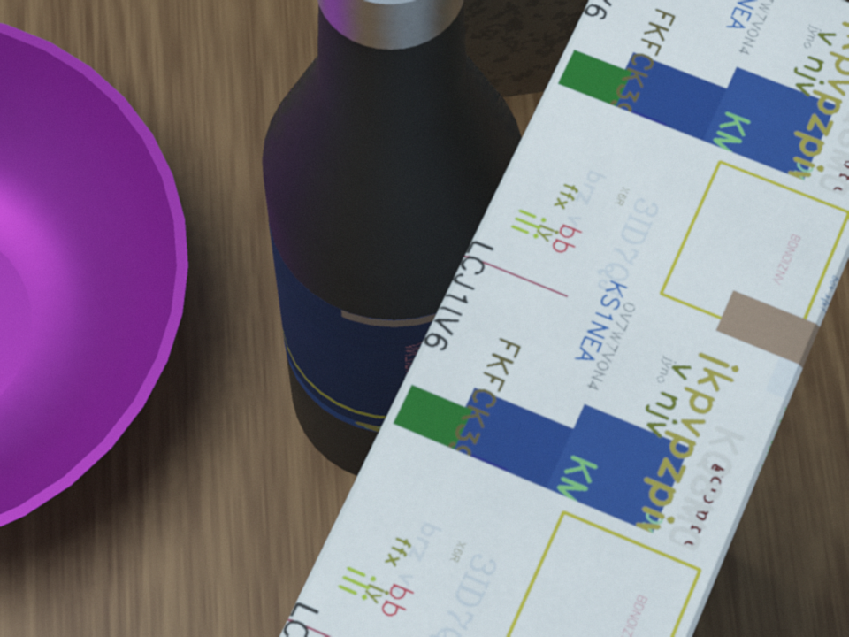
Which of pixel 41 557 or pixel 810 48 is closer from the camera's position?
pixel 810 48

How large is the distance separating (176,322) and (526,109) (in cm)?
13.8

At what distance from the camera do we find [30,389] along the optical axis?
0.646 m

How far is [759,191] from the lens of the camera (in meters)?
0.366

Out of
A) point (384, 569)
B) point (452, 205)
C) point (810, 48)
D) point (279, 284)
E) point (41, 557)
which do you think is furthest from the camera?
point (41, 557)

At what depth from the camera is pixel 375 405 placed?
1.923 ft

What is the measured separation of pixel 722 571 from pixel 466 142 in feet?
0.617

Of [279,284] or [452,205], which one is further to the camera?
[279,284]

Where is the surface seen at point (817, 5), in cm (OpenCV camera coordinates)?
(6.5, -5.2, 37.9)

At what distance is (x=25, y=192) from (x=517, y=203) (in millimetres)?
329

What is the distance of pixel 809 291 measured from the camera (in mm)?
359

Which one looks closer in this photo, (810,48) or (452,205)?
(810,48)

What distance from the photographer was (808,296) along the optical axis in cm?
35.9

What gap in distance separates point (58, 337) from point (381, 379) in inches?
4.91

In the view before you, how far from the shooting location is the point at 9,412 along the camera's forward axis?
2.111 ft

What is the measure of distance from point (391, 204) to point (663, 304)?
14.7cm

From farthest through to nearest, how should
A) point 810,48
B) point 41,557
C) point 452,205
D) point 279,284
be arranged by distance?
point 41,557, point 279,284, point 452,205, point 810,48

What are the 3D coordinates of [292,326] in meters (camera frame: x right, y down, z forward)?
(-0.033, 0.002, 0.575)

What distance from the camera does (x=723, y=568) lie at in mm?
631

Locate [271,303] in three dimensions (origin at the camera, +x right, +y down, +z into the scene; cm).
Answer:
(-4.4, -0.4, 66.2)

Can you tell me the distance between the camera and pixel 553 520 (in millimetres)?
344

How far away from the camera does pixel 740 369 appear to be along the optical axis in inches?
13.93

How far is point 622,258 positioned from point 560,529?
0.046m
